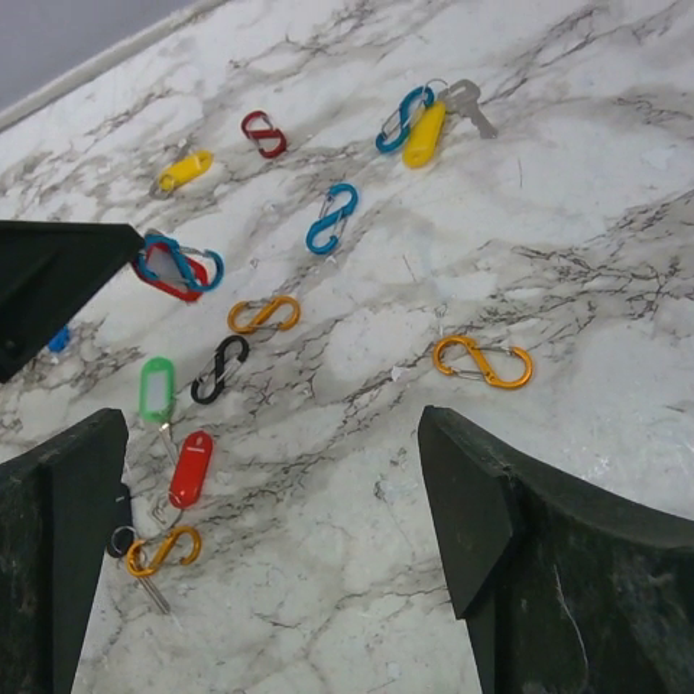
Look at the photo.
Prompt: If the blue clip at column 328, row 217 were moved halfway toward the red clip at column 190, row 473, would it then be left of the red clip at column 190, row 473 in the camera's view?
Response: no

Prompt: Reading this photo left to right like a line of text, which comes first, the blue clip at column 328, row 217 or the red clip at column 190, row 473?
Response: the red clip

